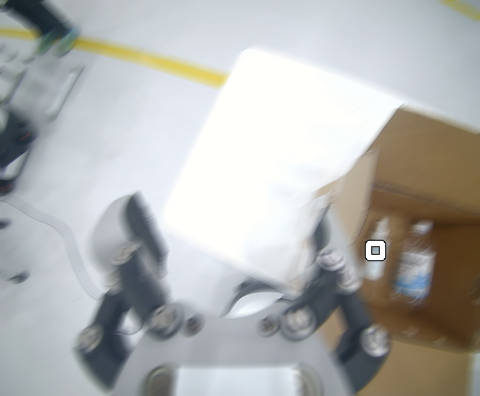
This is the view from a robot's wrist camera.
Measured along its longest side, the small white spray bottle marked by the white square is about 13.6 cm.
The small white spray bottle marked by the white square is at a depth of 38.8 cm.
